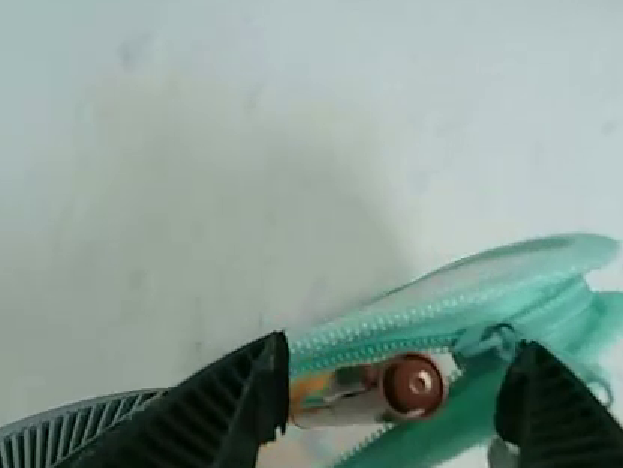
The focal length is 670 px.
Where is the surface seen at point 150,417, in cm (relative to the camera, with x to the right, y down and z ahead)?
(-2.5, 2.8, 10.4)

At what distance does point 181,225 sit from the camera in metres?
0.379

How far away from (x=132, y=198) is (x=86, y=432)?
19.6cm

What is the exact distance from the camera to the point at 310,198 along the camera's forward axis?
14.70 inches

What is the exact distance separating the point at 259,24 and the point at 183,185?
0.111 m

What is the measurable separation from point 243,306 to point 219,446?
259mm

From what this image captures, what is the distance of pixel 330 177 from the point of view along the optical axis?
0.376 m

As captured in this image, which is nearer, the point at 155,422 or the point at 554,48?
the point at 155,422

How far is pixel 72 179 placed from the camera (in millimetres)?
397

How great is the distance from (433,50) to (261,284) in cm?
16.8

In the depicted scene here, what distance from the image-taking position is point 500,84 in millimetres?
379

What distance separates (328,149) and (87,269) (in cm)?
15.0

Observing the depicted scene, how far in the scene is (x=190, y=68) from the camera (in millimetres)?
409

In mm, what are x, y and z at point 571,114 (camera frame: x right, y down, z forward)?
(142, -65, 368)

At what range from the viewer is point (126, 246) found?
379 mm

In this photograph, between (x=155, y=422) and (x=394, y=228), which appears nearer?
(x=155, y=422)

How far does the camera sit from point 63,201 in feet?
1.288

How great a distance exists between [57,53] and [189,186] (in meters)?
0.129

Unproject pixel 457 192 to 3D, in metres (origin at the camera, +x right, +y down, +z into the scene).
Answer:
(0.079, -0.022, 0.363)

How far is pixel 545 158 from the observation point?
362 millimetres
